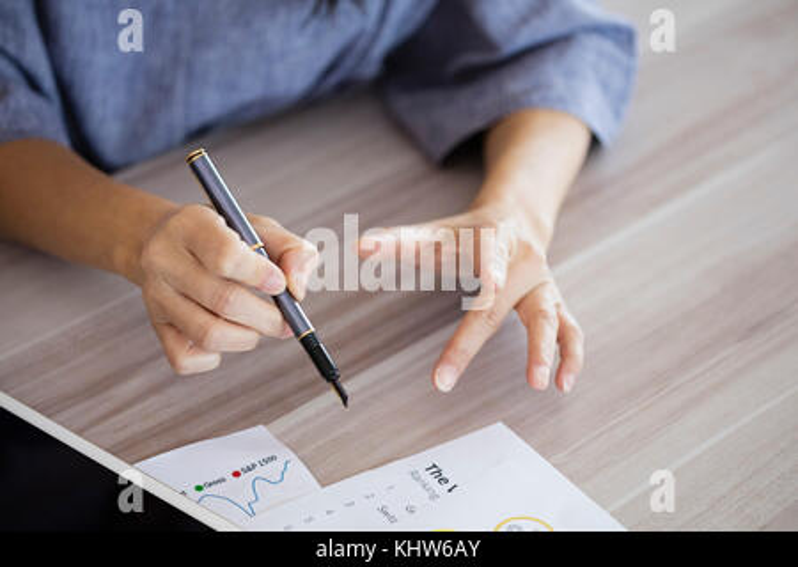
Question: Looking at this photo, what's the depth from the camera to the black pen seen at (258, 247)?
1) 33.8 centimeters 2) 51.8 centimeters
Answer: 2

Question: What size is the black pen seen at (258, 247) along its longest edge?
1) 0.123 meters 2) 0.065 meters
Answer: 1

